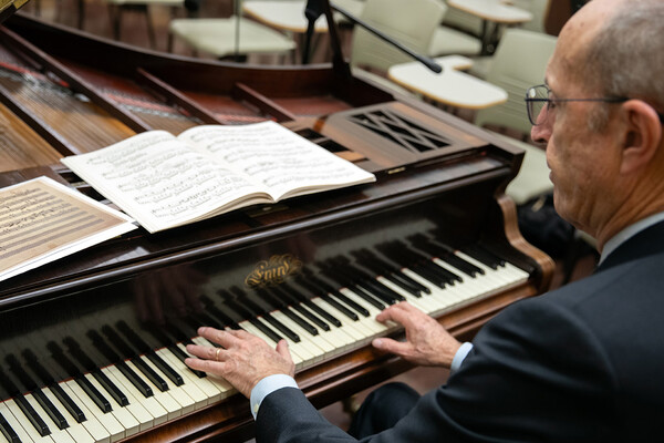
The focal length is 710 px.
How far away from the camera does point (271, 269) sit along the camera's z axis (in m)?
1.96

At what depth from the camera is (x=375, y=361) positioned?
6.75ft

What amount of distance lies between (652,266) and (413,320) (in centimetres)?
99

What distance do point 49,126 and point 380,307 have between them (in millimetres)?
1161

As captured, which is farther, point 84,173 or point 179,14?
point 179,14

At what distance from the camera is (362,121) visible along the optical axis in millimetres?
2557

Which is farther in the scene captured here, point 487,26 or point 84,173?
point 487,26

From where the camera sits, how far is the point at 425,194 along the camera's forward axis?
7.39 feet

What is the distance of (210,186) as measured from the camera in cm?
182

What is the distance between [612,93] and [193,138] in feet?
4.23

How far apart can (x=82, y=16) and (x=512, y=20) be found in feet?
13.7

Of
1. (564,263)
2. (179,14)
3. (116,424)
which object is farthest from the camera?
(179,14)

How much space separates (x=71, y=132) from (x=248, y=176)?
71cm

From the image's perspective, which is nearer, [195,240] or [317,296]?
[195,240]

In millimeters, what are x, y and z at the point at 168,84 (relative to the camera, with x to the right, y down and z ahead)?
(-657, -550, 2854)

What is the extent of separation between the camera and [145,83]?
2766mm

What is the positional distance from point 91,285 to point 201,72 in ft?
4.73

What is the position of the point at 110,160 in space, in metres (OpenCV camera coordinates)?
(-0.61, -0.17, 1.94)

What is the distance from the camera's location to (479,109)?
458 cm

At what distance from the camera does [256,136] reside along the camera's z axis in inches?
86.1

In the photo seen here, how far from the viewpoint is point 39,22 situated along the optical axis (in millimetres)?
2889

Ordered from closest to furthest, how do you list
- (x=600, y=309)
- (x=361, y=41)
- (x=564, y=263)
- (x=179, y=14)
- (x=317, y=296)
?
(x=600, y=309), (x=317, y=296), (x=564, y=263), (x=361, y=41), (x=179, y=14)

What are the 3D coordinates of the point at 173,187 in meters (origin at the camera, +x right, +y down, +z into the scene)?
(-0.41, -0.09, 1.82)
